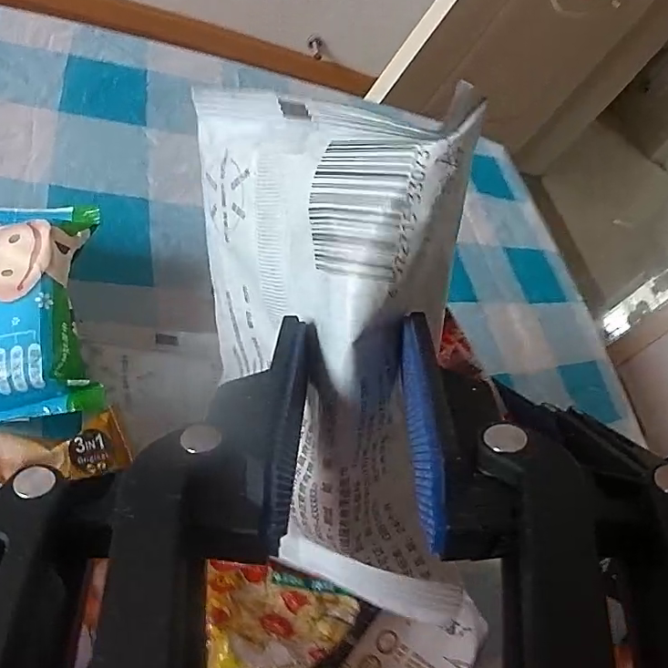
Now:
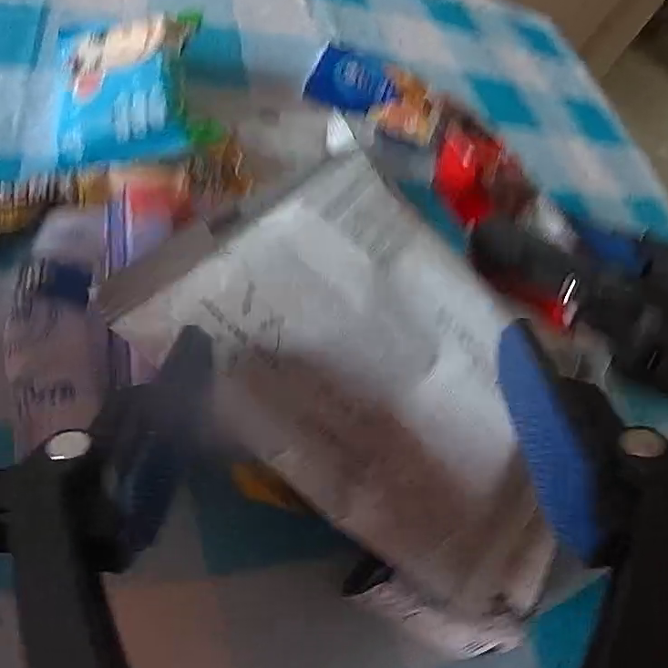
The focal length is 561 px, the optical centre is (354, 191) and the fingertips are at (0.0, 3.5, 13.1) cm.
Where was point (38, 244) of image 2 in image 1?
out of view
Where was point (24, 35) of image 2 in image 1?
out of view
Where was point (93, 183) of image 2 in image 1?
out of view
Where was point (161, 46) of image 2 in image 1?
[46, 270]
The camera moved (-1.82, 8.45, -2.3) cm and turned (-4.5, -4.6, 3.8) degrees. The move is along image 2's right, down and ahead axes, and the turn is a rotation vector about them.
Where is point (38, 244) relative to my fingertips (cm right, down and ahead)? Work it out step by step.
In image 1: out of view, so can't triangulate
Depth: about 15.8 cm
Right of the camera: about -10.1 cm
Down from the camera: about 1.7 cm
Offset = (right, down, depth) - fingertips = (-10.1, 1.7, 15.8) - (0.0, 3.5, 13.1) = (-10.1, -1.8, 2.7) cm
Between the fingers? no
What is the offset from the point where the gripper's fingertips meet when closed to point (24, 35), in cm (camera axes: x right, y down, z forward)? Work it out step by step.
In image 1: out of view, so can't triangulate
Depth: about 24.3 cm
Right of the camera: about -16.9 cm
Down from the camera: about -8.0 cm
Offset = (right, down, depth) - fingertips = (-16.9, -8.0, 24.3) - (0.0, 3.5, 13.1) = (-16.9, -11.5, 11.2) cm
Between the fingers? no
